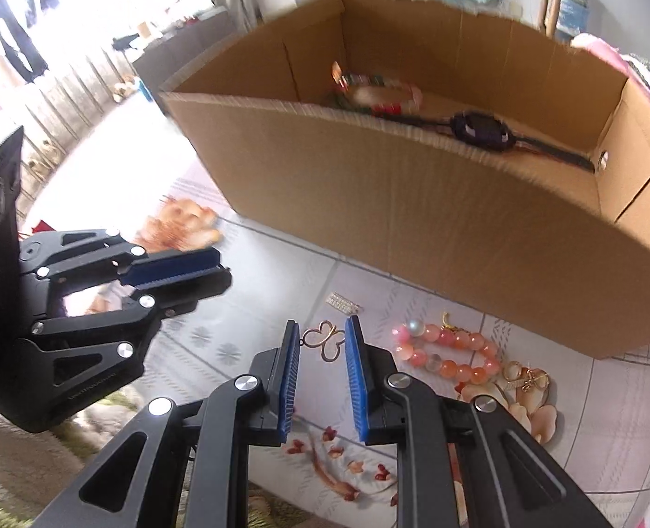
Query: Which is closer to where the photo was taken from, the spot at [379, 320] or the spot at [388, 433]?
Result: The spot at [388, 433].
Query: What's the range from the camera to the spot at [383, 240] (mm)?
Result: Around 139 mm.
Query: Could you tell me how far apart the spot at [383, 240] and the spot at [347, 102] really are (mm)?
Result: Around 199 mm.
Query: Straight-line distance, the spot at [379, 320] to the spot at [153, 346] (mm)?
Result: Around 168 mm.
Query: Let me know the depth of the spot at [153, 346]. (Unit: mm)
Result: Around 184 mm.
Query: Please estimate how far the spot at [388, 433] lies from the spot at [152, 77]. (Unit: mm)
Result: Around 1623 mm.
Query: For this image, is the camera closer to the spot at [227, 393] or not, when compared with the spot at [347, 102]?
Result: Yes.
Query: The spot at [152, 77] — depth (mm)?
Result: Around 1014 mm.
